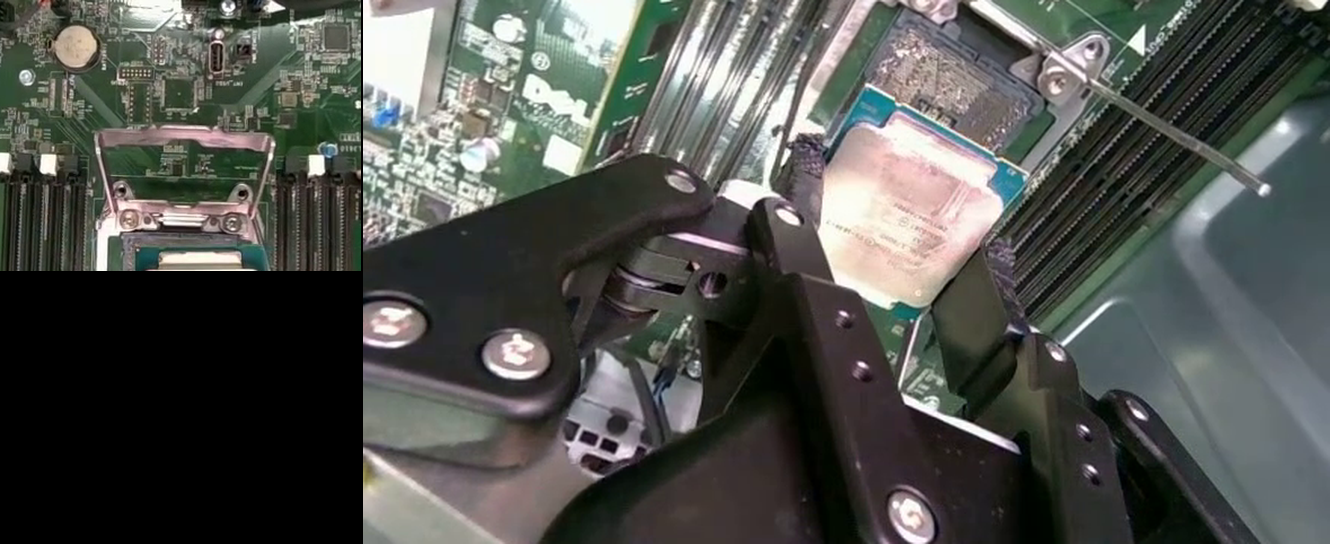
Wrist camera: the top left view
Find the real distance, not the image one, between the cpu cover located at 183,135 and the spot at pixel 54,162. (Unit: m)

0.058

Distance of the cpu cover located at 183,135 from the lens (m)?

0.207

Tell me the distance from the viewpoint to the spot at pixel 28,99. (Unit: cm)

21.0

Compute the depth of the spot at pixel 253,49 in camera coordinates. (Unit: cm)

21.1

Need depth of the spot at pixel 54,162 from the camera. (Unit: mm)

192

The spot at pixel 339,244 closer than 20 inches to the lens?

yes

